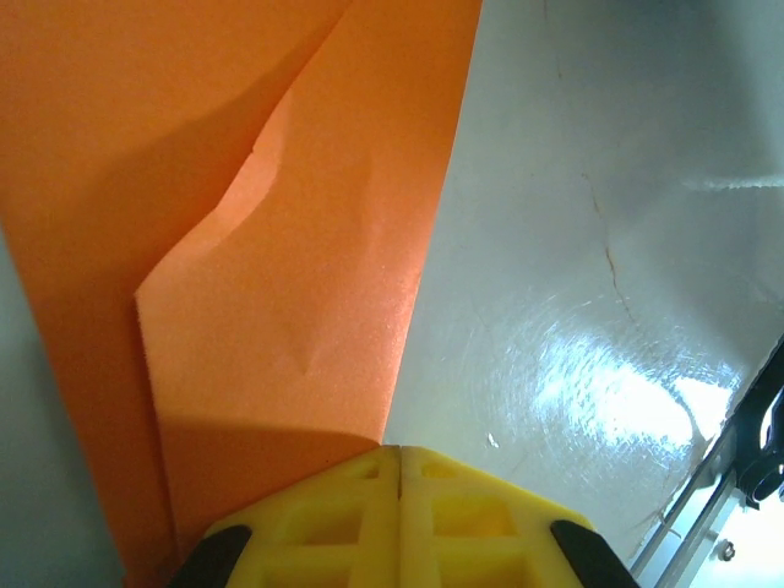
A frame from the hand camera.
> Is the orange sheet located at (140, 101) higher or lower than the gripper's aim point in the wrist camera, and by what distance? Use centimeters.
up: 6.8
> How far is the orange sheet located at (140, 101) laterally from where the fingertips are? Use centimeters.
left: 3.2
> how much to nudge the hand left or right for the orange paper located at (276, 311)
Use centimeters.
left: 1.9
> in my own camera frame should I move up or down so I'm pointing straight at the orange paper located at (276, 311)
up
